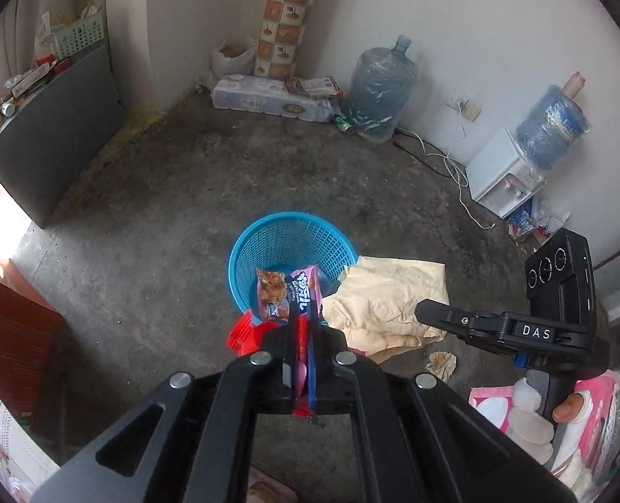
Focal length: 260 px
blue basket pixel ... (261, 239)
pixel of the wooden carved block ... not visible
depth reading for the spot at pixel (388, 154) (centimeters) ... 104.4
